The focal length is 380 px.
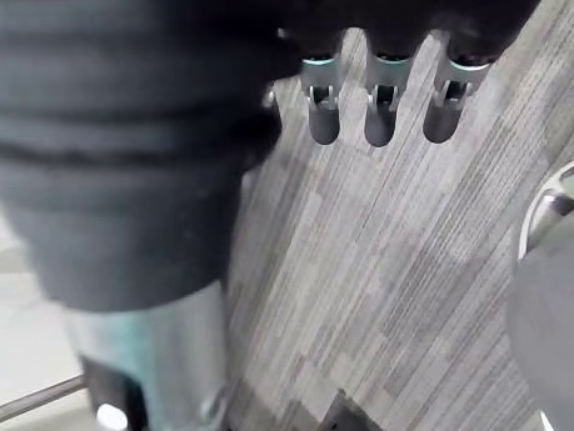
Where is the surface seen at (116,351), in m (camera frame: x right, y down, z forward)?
(-0.029, 0.023, 0.067)

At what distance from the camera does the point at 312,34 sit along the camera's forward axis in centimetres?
7.4

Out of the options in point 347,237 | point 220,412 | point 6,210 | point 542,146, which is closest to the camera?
point 6,210

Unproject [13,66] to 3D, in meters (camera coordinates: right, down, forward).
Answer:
(-0.032, -0.018, 0.047)

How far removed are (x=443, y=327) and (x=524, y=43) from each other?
46.1 centimetres

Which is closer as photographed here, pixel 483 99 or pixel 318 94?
pixel 318 94

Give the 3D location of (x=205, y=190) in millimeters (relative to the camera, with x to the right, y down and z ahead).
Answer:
(-12, -4, 59)

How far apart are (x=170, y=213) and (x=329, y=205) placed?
70.0 cm

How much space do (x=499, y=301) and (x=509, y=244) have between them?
0.094 metres

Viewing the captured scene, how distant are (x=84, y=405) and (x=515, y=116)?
121.5 cm

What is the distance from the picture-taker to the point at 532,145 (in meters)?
0.514

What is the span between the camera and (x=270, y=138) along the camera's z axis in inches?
2.53

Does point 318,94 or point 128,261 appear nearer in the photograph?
point 128,261

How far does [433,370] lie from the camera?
651mm

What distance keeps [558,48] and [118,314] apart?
62.2cm

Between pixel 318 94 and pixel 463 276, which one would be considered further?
pixel 463 276

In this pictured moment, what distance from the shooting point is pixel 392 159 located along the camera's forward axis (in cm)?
65.4

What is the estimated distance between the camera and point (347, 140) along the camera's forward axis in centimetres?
70.5

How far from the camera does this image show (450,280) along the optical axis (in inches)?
24.16

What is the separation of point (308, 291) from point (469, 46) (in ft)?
2.465

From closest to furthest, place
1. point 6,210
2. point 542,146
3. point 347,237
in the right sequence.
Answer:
point 6,210 < point 542,146 < point 347,237

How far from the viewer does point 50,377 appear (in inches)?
38.43

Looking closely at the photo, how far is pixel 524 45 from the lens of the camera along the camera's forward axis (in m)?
0.502
